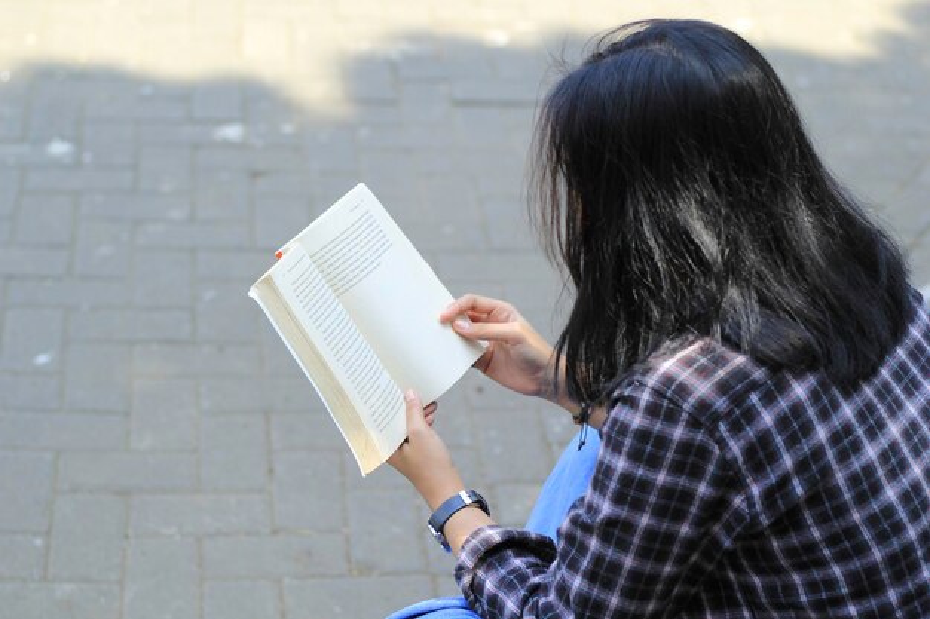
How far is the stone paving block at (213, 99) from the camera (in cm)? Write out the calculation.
Opposite edges: (192, 101), (240, 101)
Real size ≈ 15.9 cm
Apparent size = 240 - 192 = 48 px
Focal length ≈ 1320 px
Depth = focal length × real size / apparent size = 1320 × 15.9 / 48 = 437.2 cm
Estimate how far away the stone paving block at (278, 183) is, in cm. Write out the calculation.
Opposite edges: (254, 182), (310, 185)
Real size ≈ 17.1 cm
Apparent size = √((310 - 254)² + (185 - 182)²) = 56 px
Depth = focal length × real size / apparent size = 1320 × 17.1 / 56 = 403.1 cm
